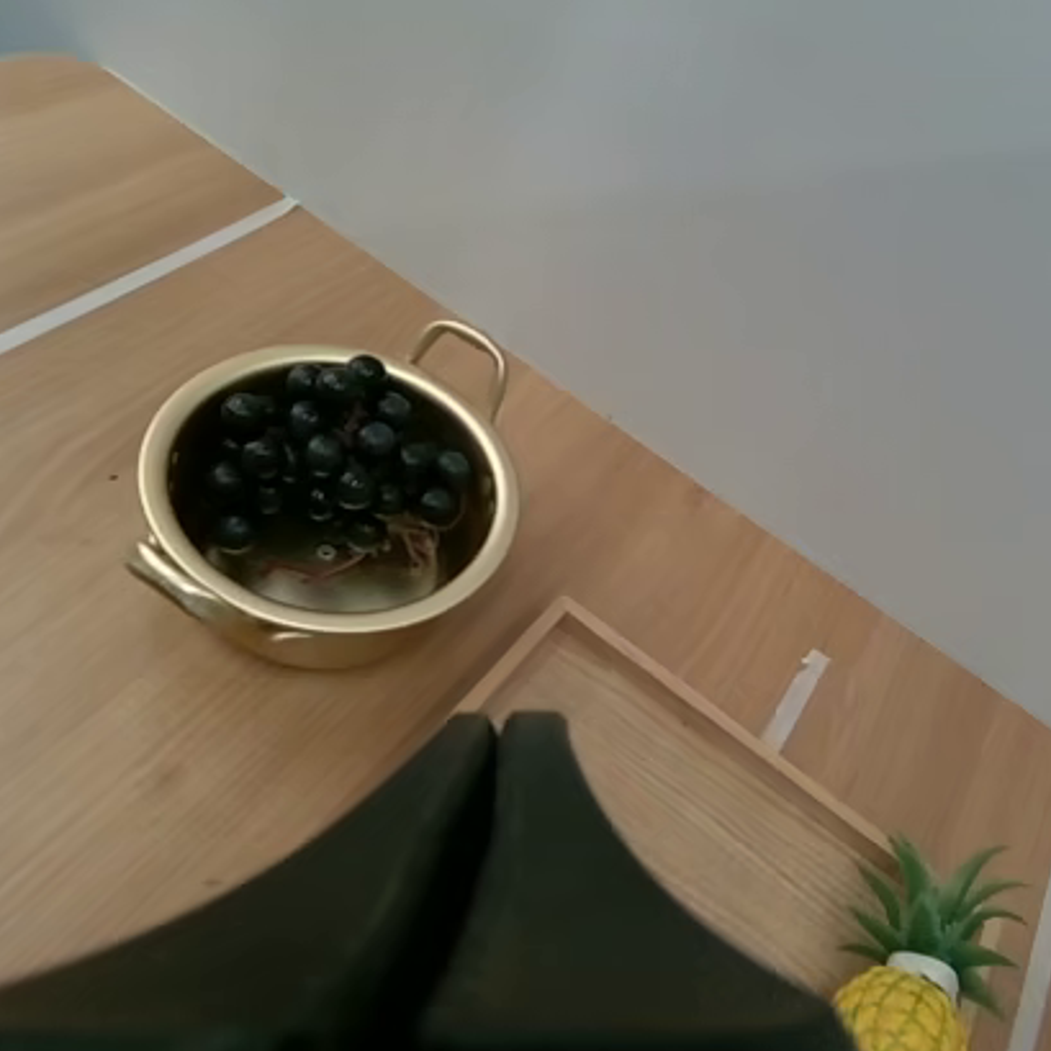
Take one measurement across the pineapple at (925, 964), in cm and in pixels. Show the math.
Real size ≈ 5.7 cm
Opposite edges: (846, 948), (979, 975)
Size in pixels = √((979 - 846)² + (975 - 948)²) = 136 px
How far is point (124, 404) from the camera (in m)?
0.522
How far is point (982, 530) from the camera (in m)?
0.533
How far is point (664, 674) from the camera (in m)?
0.491
